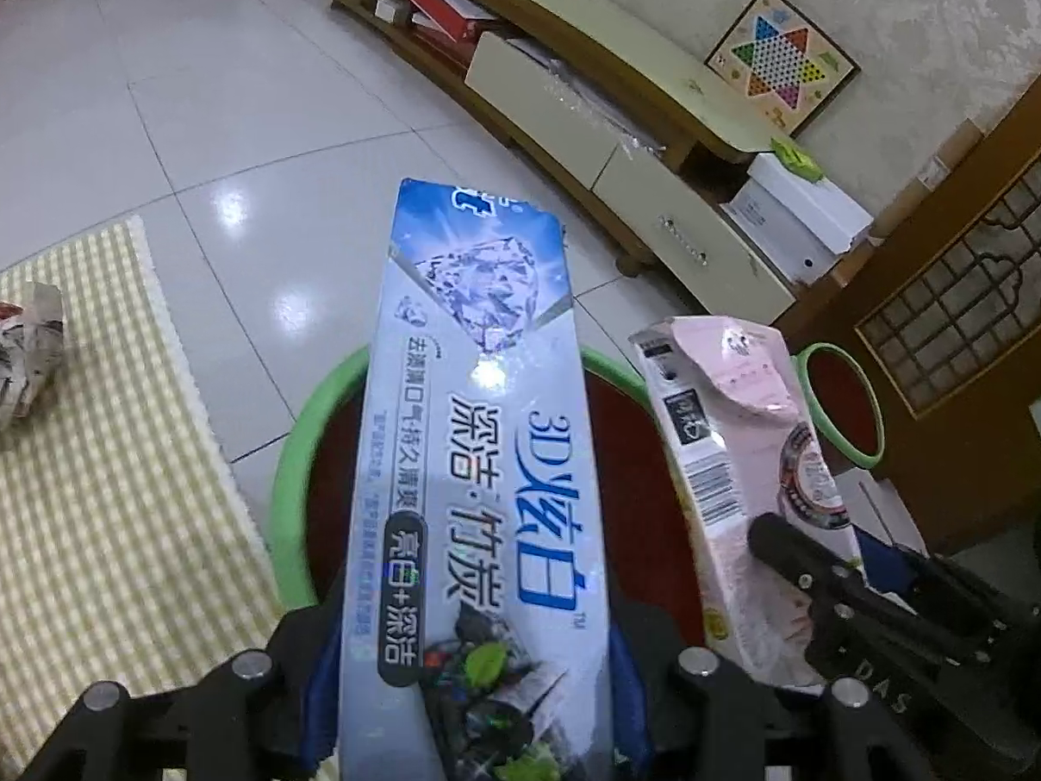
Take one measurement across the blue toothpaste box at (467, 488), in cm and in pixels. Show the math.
Real size ≈ 4.4 cm
Endpoints: (353, 494), (597, 483)
Size in the image = √((597 − 353)² + (494 − 483)²) = 244 px
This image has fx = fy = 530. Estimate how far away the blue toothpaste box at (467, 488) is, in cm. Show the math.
Distance from the camera = focal length × real size ÷ size in the image = 530 × 4.4 ÷ 244 = 9.6 cm
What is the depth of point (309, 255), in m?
0.867
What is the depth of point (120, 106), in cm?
92.1
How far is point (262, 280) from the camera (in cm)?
81.5
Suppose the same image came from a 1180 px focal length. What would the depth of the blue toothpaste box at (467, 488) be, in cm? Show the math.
Distance from the camera = focal length × real size ÷ size in the image = 1180 × 4.4 ÷ 244 = 21.3 cm
